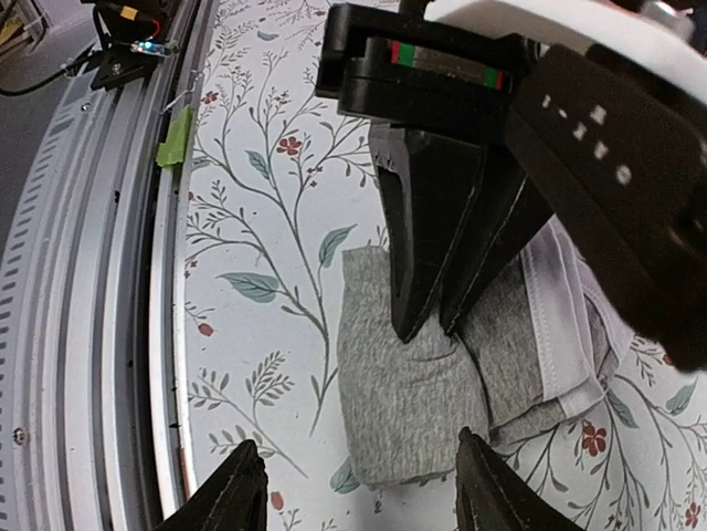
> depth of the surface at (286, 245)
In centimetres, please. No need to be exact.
19 centimeters
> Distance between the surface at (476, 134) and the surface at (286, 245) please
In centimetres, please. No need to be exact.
13 centimeters
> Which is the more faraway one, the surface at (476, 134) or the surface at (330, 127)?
the surface at (330, 127)
